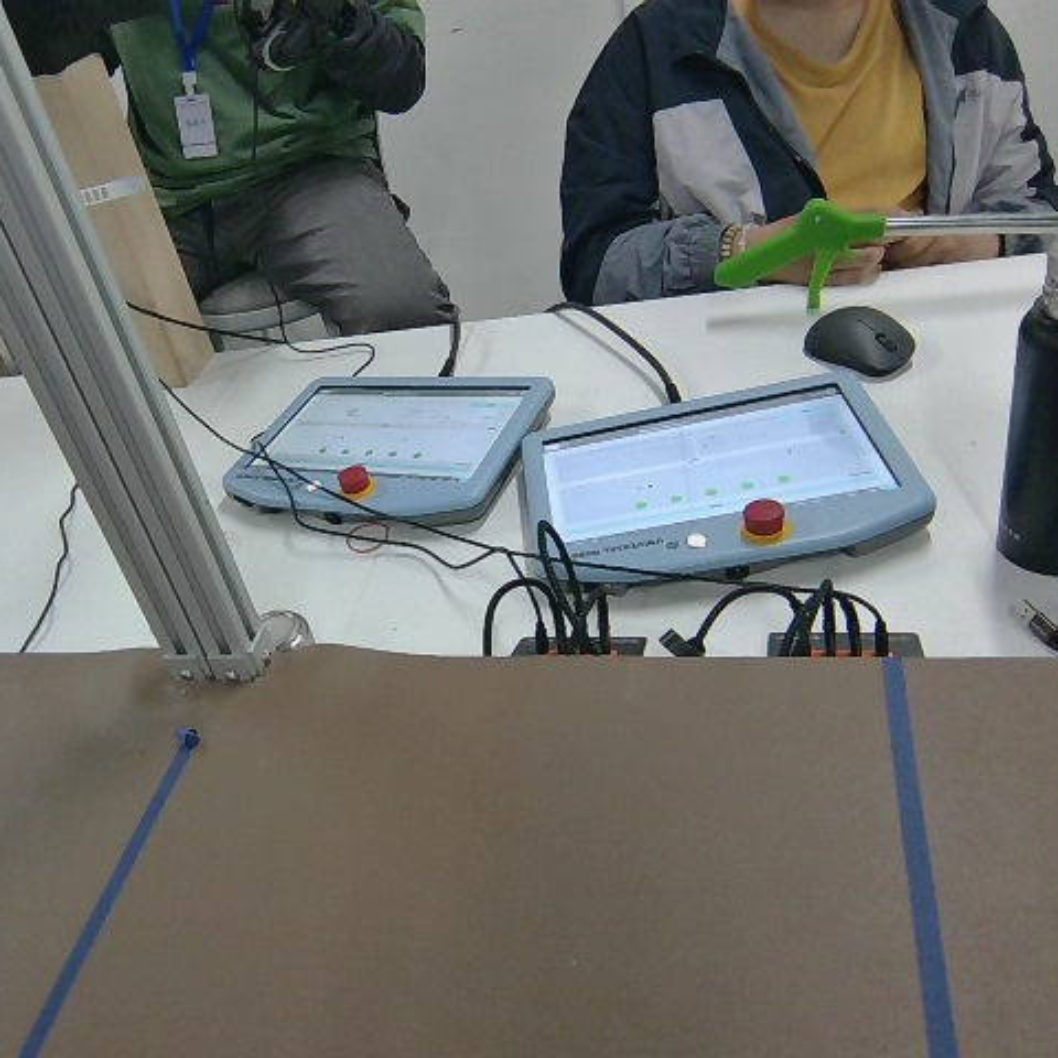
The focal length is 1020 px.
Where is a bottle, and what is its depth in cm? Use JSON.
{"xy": [1043, 486], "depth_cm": 66.8}
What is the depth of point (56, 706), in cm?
69.7
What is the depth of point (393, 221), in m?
1.475
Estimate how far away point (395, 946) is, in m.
0.485
